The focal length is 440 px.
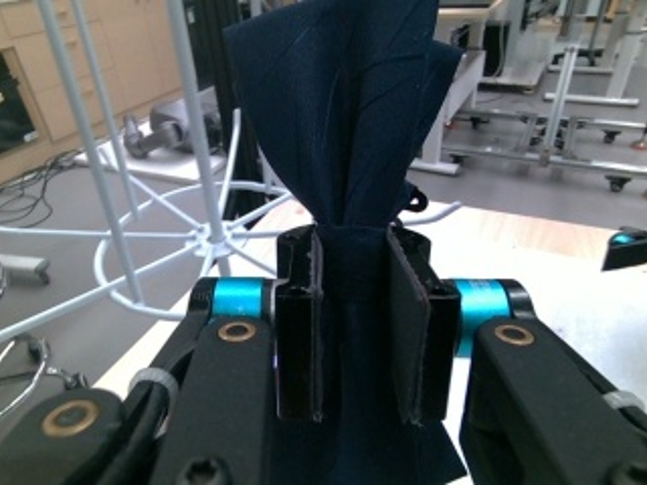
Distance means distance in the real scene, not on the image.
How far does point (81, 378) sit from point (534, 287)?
1.14 meters

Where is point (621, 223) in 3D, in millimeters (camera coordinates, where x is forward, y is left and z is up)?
(1689, -1124, 72)

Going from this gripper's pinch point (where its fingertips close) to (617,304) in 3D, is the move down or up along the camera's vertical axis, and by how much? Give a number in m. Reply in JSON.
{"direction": "down", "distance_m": 0.053}

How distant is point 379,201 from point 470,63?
244.4 cm

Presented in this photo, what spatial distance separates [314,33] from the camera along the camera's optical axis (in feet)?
0.26

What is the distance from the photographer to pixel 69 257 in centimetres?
165.7

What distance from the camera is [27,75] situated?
2236 mm

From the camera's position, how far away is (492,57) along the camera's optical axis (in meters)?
3.00

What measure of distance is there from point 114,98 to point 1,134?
0.73 meters

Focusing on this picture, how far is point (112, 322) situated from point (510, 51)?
10.224 feet

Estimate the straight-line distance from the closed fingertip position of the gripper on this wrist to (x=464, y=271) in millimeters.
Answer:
396

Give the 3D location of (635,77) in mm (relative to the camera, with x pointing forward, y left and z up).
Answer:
(3219, -2246, 1188)

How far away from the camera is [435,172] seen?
2.10 m

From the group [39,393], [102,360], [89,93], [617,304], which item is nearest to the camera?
[617,304]

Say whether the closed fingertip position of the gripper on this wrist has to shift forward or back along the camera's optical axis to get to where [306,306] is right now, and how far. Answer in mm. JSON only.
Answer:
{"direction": "back", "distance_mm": 37}

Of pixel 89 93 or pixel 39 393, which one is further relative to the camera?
pixel 89 93

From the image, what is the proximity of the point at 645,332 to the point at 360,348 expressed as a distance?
425 mm

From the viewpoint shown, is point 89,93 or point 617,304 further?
point 89,93

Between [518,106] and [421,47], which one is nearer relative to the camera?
[421,47]

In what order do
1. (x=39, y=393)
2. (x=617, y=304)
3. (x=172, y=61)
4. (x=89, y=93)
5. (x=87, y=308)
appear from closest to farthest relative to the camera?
1. (x=617, y=304)
2. (x=39, y=393)
3. (x=87, y=308)
4. (x=89, y=93)
5. (x=172, y=61)

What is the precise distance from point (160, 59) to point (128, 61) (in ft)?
0.93

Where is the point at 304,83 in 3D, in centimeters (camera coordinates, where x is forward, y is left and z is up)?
(8.2, 0.4, 3.0)

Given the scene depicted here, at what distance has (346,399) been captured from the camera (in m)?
0.09

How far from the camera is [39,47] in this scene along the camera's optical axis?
2259mm

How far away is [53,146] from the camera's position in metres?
2.45

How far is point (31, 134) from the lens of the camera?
7.652ft

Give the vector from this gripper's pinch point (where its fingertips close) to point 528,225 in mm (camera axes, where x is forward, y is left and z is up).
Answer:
(470, -262, 29)
